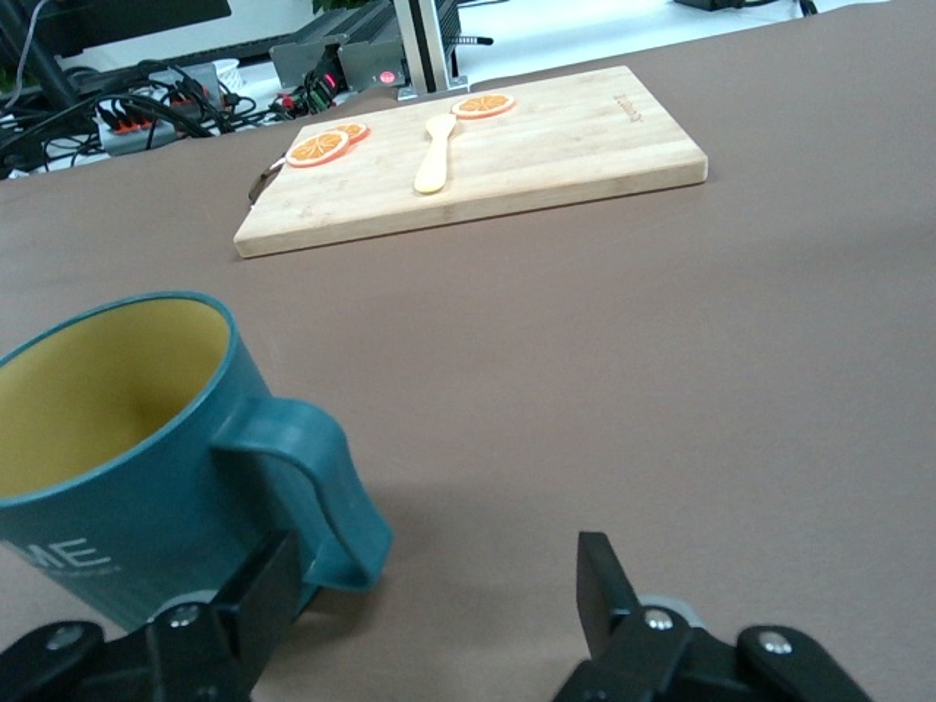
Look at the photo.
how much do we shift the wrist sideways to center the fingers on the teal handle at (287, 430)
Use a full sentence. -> The sideways correction needed to align the end effector with the teal handle at (287, 430) is 1.4 inches left.
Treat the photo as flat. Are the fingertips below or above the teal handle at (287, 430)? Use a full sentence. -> In the photo, the fingertips are below the teal handle at (287, 430).
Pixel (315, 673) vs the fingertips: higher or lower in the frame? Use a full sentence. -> Pixel (315, 673) is lower in the frame.
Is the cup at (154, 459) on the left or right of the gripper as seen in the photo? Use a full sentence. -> The cup at (154, 459) is positioned to the gripper's left.
